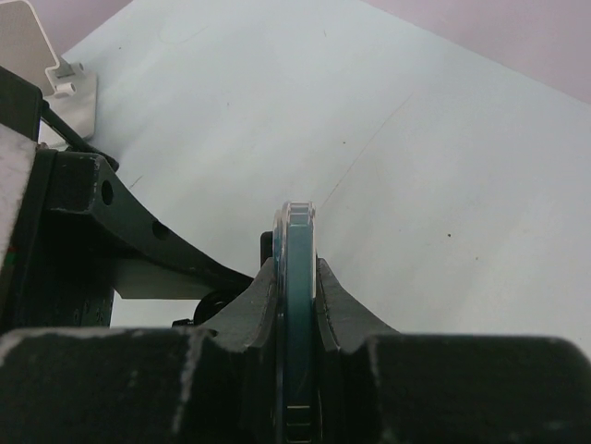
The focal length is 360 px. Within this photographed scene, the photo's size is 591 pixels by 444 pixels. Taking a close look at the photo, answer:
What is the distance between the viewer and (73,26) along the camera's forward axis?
54.6 cm

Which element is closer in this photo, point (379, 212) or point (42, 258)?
point (42, 258)

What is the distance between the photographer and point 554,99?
0.418 meters

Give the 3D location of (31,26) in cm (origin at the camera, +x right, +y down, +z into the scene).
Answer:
(-28.3, -20.9, 37.7)

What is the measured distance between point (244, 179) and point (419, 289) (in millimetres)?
219

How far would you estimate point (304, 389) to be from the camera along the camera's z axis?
102 millimetres

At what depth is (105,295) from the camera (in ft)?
0.444

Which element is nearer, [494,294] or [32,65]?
[494,294]

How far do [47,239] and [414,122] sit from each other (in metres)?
0.399

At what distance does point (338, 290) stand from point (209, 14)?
54.2 cm

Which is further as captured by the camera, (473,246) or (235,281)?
(473,246)

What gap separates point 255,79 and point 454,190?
280mm

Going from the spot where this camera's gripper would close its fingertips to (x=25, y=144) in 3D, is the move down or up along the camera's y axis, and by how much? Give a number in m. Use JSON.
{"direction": "up", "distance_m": 0.041}

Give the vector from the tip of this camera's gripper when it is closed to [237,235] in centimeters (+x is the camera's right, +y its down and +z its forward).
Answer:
(-6.4, -0.5, 23.1)

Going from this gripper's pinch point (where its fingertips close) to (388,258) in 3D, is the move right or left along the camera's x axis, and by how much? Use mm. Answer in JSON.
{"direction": "right", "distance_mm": 89}

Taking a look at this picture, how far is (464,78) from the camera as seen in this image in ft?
1.449

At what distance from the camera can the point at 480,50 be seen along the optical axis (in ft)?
1.423

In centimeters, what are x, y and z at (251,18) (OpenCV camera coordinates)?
(-6.8, -29.2, 50.8)

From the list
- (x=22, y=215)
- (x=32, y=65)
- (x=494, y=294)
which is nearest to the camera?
(x=22, y=215)

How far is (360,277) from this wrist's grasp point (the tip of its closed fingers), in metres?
0.216

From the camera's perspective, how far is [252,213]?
0.390 metres

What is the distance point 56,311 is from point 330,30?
1.617 feet

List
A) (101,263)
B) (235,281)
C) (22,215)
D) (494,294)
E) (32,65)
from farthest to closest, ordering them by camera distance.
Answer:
1. (32,65)
2. (494,294)
3. (235,281)
4. (101,263)
5. (22,215)

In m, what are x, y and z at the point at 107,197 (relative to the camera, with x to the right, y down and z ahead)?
(-0.063, -0.009, 0.118)

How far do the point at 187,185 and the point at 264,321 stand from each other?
0.352 metres

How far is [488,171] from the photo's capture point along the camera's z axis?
39.0cm

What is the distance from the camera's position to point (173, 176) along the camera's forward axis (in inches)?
16.34
